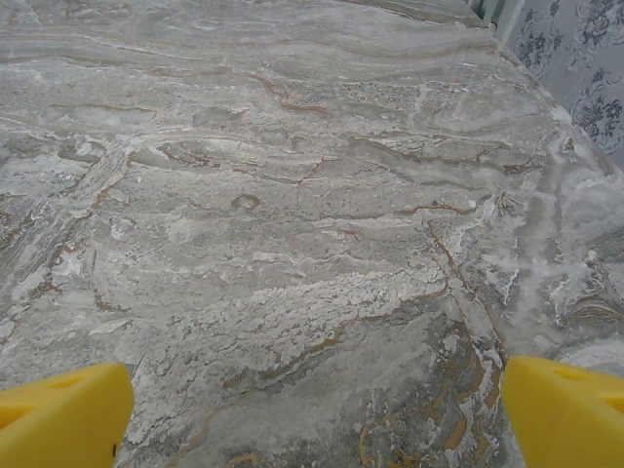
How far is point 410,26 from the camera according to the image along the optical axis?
34.3cm

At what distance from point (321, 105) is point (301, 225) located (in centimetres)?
10.7

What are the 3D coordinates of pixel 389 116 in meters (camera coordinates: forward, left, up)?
(0.256, -0.051, 0.080)

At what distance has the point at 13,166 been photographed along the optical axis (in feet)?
0.686

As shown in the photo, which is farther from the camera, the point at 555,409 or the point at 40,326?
the point at 40,326

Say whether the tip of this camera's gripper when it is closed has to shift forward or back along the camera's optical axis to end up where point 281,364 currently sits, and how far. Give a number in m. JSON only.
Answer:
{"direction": "forward", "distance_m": 0.058}

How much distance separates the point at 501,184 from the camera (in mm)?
222

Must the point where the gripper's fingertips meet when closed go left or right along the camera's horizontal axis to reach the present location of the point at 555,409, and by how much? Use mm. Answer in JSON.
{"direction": "right", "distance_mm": 47}

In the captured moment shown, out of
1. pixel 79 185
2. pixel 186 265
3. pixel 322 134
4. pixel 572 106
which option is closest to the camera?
pixel 186 265

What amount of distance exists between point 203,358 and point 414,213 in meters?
0.127

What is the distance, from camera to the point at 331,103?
0.857 ft

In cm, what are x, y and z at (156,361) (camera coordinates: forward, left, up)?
(14.9, 6.2, -5.0)

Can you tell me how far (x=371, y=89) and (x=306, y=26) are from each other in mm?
106

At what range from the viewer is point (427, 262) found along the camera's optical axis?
185 mm

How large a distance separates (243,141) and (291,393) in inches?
5.92

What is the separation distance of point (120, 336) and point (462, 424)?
138 mm

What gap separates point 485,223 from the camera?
0.665 ft

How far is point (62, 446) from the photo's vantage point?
0.071 meters

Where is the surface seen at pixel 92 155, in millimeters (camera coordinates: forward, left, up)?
(218, 127, 46)

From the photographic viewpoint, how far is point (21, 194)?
0.646ft

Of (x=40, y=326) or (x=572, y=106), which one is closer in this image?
(x=40, y=326)

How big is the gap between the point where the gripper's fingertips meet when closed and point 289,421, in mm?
57

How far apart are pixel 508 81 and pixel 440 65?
0.054m

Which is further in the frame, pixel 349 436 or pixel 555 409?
pixel 349 436

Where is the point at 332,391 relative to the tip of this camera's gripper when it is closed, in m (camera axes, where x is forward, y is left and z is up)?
(0.053, -0.006, -0.025)

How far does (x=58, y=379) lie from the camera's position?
0.082m

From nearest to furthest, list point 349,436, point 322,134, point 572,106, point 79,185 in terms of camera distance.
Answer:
1. point 349,436
2. point 79,185
3. point 322,134
4. point 572,106
